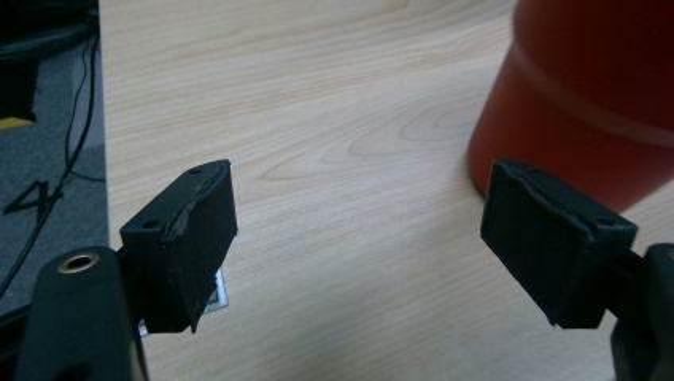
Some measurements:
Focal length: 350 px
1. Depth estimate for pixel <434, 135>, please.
0.189 metres.
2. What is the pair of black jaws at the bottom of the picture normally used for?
Gripping and holding objects
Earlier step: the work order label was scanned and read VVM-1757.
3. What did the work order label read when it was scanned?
VVM-1757
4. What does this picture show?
A black two-jaw gripper is over a light wood-grain tabletop with a red, rounded container at the upper right and a grey floor with black cables at the left.
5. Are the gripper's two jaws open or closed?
Open
